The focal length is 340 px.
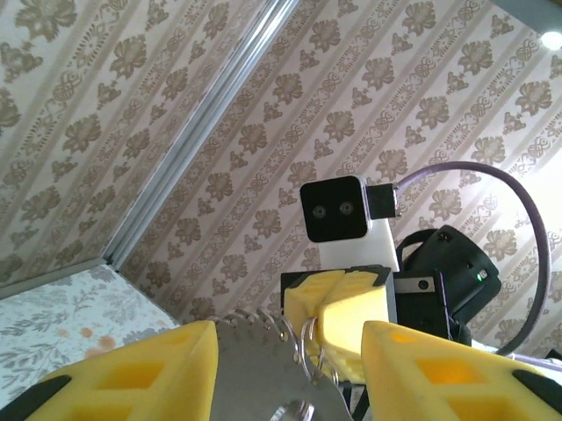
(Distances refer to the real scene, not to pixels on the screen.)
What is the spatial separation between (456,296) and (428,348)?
21.5 cm

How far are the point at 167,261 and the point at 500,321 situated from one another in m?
0.768

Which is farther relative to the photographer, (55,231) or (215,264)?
(215,264)

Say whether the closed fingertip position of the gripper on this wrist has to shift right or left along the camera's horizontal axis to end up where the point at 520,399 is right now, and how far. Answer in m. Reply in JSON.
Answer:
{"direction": "right", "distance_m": 0.037}

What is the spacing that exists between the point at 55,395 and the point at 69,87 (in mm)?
487

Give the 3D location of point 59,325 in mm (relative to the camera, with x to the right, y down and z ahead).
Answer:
(-374, 191, 563)

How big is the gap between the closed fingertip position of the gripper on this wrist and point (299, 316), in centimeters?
5.4

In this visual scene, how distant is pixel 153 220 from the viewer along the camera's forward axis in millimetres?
833

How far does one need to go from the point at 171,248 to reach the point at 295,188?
1.106ft

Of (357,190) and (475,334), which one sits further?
(475,334)

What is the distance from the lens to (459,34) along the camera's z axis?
0.692m

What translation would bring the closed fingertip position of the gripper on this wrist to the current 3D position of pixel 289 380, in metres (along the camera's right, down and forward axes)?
(0.000, 0.032, 0.040)

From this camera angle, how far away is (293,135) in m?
0.761

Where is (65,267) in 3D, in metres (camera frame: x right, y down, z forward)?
(-0.463, 0.121, 0.717)

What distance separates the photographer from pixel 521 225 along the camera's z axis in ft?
2.312

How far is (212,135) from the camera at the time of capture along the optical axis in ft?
2.593

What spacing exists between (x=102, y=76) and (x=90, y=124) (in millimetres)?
81

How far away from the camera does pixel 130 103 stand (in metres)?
0.559

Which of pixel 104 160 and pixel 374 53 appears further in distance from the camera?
pixel 374 53

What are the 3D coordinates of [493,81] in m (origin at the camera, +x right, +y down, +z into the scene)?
(0.428, -0.265, 0.689)

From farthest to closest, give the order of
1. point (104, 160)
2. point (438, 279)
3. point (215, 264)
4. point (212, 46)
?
1. point (215, 264)
2. point (212, 46)
3. point (104, 160)
4. point (438, 279)

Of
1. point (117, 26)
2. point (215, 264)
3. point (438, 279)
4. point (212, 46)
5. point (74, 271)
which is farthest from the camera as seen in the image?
point (215, 264)

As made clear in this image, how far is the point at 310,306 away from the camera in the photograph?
0.142m

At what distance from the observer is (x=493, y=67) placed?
687 mm

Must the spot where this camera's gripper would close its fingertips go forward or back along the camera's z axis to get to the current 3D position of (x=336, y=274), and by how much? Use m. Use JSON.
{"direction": "forward", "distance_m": 0.098}

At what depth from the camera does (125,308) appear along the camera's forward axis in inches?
27.39

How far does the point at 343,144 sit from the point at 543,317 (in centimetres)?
56.0
